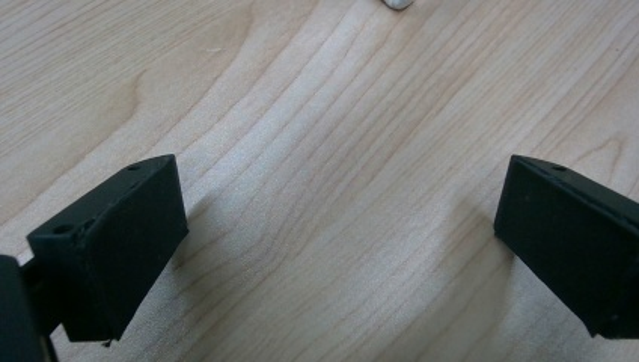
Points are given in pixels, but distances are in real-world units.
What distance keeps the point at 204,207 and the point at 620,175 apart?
13.1 centimetres

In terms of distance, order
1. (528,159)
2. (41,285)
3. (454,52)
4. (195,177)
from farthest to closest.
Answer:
(454,52), (195,177), (528,159), (41,285)

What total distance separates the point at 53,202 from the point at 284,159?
0.070 meters

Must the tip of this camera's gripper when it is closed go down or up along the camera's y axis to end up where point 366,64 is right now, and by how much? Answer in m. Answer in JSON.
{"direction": "up", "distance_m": 0.038}

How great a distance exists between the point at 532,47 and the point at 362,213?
0.308 feet

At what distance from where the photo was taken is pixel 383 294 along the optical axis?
8.9 centimetres

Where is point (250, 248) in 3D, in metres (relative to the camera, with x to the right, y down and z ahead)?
(-0.020, 0.019, 0.093)

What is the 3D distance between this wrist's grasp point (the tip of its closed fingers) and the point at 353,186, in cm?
1.1

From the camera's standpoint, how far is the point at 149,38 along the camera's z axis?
0.121m

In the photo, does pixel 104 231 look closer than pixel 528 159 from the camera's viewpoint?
Yes

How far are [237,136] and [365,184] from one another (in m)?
0.044

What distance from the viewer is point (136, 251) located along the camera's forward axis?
65 mm

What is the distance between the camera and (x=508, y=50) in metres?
0.122

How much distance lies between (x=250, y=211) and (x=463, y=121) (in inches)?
2.98

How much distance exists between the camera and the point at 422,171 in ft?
0.337

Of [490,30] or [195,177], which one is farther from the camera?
[490,30]

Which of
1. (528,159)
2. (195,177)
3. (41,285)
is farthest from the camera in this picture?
(195,177)

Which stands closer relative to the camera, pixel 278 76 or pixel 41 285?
pixel 41 285

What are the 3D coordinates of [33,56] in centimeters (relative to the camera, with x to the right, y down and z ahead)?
(-10.3, -4.5, 11.7)

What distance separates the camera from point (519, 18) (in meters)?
0.128

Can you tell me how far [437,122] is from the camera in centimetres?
10.9

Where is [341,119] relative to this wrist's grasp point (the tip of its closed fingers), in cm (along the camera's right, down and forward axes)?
(0.2, -1.6, 0.1)

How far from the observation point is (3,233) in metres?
0.093

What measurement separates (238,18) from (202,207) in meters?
0.075

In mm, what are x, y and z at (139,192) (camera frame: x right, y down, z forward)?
(-37, 2, 66)

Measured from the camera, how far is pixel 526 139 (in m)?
0.108

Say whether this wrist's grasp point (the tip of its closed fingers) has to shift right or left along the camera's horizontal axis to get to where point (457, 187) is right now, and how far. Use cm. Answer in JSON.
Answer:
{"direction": "right", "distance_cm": 3.8}
